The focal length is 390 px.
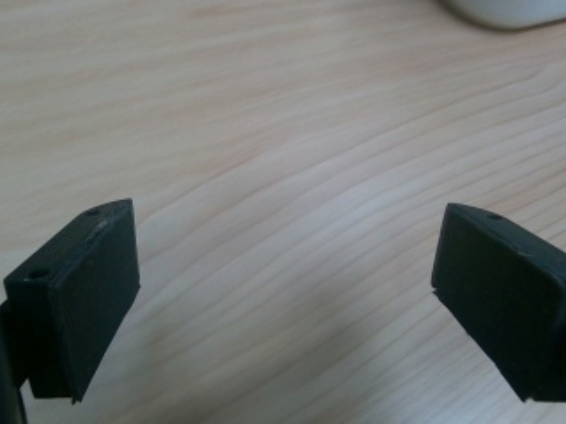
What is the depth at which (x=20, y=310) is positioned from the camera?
0.198 ft

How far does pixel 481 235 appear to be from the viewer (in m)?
0.085

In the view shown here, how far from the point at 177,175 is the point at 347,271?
69 millimetres

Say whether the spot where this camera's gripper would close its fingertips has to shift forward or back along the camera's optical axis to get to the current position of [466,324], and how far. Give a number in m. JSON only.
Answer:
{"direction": "back", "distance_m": 0.023}

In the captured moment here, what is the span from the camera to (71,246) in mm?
70

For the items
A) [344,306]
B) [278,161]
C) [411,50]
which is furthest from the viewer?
[411,50]

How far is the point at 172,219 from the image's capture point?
12.9cm

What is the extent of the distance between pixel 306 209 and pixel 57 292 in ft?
0.304

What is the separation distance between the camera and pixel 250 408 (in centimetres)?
10.5

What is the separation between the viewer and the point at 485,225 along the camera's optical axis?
0.283 ft

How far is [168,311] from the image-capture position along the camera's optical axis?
4.48 inches

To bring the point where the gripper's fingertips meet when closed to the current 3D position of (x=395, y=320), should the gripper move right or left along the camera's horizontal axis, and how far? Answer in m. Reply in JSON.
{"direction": "right", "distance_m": 0.035}

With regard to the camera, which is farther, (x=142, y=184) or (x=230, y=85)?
(x=230, y=85)

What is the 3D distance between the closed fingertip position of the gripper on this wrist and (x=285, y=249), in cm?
1.7

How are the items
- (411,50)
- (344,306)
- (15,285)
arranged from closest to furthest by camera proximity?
(15,285) < (344,306) < (411,50)

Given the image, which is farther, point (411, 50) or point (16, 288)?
point (411, 50)

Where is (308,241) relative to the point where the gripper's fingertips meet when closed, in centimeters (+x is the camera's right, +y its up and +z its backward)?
(0.8, -0.2, -1.9)

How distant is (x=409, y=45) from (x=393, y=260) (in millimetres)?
121

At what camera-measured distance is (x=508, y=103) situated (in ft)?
0.605

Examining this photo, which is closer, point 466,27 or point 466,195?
point 466,195

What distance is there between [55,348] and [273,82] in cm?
13.9

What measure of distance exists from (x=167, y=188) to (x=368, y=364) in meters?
0.088

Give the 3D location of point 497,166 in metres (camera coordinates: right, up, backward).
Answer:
(0.087, 0.018, -0.164)

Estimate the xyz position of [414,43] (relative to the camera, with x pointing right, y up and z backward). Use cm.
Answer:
(6.6, 8.5, -19.8)

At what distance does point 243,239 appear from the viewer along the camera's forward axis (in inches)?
5.10

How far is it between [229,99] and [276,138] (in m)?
0.028

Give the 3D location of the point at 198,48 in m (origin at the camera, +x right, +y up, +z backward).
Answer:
(-0.039, 0.075, -0.174)
